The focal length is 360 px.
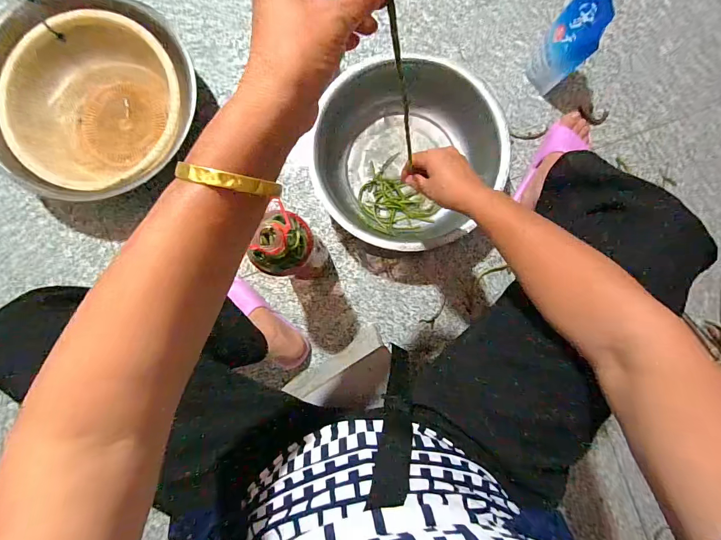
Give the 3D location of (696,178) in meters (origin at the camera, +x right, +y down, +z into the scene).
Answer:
(0.695, -0.188, 0.754)

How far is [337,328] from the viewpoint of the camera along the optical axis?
2.386ft

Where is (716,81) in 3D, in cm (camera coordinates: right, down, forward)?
(72.9, -38.7, 74.8)

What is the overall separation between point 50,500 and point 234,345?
404 mm

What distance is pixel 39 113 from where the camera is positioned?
67.7cm

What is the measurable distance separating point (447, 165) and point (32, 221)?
0.82m

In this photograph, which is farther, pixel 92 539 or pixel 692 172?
pixel 692 172

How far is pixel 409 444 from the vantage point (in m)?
0.34

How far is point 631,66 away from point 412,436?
865mm

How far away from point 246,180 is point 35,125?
0.76 meters

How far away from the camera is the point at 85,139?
2.416 feet

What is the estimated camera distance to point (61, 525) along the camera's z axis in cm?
15.7

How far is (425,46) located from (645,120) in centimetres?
47.3

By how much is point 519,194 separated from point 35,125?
3.033ft

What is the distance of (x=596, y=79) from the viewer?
749 mm

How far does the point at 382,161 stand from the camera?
74.0 centimetres

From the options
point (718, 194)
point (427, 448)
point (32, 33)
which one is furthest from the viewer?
point (718, 194)

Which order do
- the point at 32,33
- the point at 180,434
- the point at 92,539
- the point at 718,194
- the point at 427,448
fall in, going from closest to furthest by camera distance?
the point at 92,539 → the point at 427,448 → the point at 180,434 → the point at 32,33 → the point at 718,194

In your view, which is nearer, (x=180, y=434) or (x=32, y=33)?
(x=180, y=434)

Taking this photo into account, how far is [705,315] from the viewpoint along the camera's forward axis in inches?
28.95

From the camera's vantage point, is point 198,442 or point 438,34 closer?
point 198,442

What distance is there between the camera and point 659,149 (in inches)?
29.54

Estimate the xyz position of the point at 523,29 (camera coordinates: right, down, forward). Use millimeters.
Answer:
(337, -498, 756)
